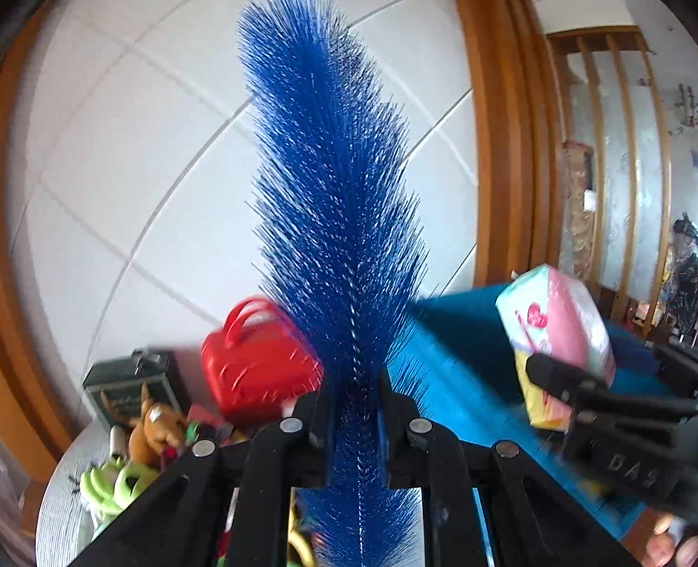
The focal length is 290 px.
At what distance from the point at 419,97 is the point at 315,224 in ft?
2.787

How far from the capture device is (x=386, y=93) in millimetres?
673

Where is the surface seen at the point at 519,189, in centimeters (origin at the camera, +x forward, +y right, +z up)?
(77.4, 55.3, 31.3)

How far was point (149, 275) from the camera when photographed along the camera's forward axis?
0.573 metres

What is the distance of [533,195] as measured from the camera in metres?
0.812

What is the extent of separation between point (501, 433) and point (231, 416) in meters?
0.556

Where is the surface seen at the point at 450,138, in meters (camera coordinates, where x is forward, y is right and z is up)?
(0.788, 0.321, 0.467)

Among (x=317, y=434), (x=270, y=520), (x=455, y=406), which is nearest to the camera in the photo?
(x=270, y=520)

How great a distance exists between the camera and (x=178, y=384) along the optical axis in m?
0.613

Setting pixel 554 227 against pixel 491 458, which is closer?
pixel 491 458

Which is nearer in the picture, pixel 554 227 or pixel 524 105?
pixel 524 105

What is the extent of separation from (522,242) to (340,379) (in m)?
0.958

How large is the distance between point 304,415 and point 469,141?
3.273 ft

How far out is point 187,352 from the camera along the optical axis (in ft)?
2.158

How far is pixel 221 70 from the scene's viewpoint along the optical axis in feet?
1.635

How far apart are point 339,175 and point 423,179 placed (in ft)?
2.566

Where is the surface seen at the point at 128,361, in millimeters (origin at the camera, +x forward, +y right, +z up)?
(559, -578, -193)

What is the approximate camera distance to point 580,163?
891 millimetres

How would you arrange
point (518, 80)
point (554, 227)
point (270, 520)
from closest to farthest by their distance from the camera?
1. point (270, 520)
2. point (518, 80)
3. point (554, 227)

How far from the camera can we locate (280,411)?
0.603m

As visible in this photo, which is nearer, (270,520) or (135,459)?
(270,520)

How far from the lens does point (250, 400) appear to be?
567 millimetres

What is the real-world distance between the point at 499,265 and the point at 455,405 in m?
0.711
